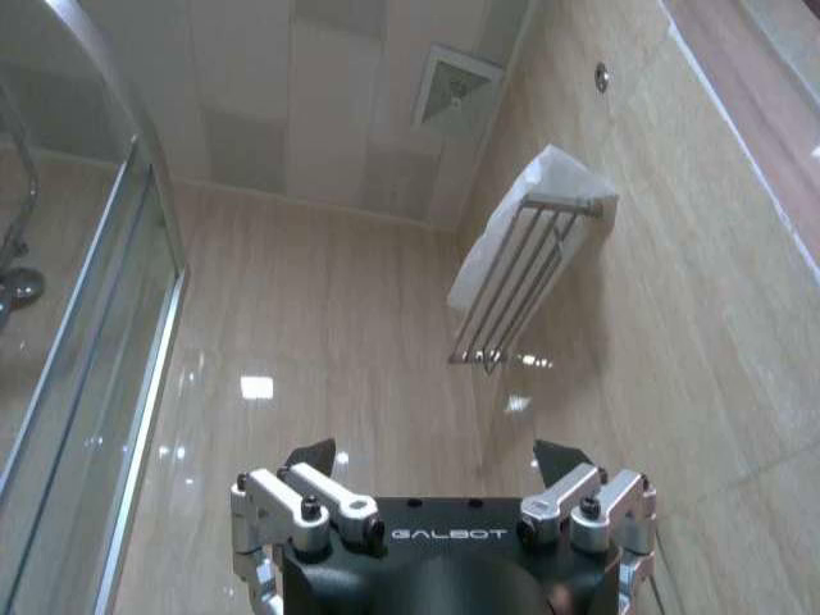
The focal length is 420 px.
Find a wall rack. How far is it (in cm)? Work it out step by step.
Pixel: (519, 274)
Endpoints: (458, 363), (568, 199)
Apparent size = √((568 − 458)² + (363 − 199)²) = 197 px
True size ≈ 55.4 cm
Depth = focal length × true size / apparent size = 420 × 55.4 / 197 = 118.1 cm
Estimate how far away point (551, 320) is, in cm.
115.6
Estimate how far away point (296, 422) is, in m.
1.41
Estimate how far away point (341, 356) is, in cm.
156.1
